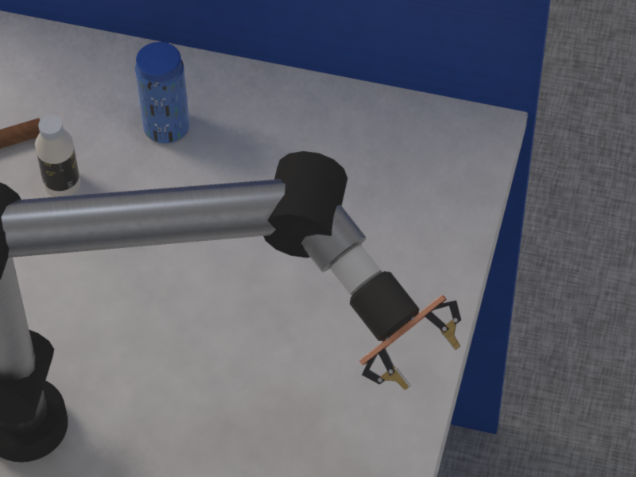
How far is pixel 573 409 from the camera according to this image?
11.274ft

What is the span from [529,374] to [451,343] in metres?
1.373

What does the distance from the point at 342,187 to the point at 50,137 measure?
0.518 m

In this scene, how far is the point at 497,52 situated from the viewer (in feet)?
8.557

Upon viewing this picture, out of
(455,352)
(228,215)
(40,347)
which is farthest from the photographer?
(455,352)

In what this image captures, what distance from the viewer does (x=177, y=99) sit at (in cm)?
259.9

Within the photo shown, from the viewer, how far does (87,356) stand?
2.478 m

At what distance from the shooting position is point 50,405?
2.398 m

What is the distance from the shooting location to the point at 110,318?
2.510 m

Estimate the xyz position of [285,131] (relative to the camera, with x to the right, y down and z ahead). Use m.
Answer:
(-0.044, -0.144, 2.677)

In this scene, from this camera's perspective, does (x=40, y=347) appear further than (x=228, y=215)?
Yes

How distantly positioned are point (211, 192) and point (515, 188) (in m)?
0.816

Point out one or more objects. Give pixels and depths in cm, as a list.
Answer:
- jar (162, 92): 257.3 cm

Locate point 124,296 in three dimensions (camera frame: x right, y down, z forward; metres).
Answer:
(-0.246, 0.074, 2.528)

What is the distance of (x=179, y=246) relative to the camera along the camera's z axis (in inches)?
101.23

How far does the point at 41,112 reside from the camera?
2.702m

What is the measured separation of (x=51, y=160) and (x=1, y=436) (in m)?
0.381

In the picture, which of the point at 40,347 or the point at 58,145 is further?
the point at 58,145
